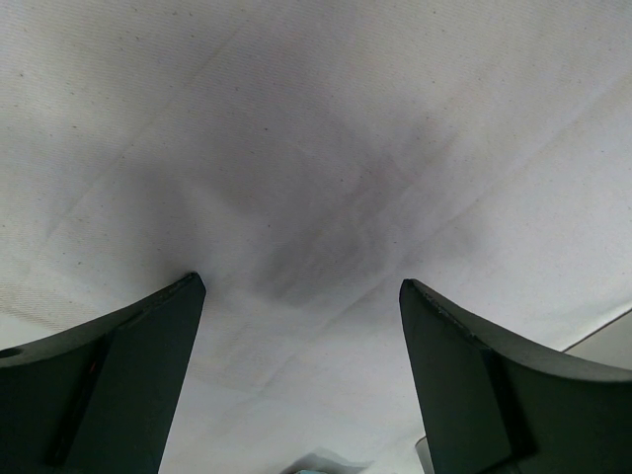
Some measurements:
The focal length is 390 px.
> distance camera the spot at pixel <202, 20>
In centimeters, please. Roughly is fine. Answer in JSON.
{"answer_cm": 10}
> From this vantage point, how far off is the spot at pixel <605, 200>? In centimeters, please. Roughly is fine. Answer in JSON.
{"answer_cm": 17}
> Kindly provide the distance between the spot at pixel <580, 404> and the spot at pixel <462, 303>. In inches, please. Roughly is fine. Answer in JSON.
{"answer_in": 6}
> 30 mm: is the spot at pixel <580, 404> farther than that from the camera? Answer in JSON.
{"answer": true}
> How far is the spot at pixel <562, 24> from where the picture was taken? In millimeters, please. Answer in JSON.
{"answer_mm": 119}
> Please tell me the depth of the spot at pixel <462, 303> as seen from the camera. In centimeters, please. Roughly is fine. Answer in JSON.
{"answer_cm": 19}
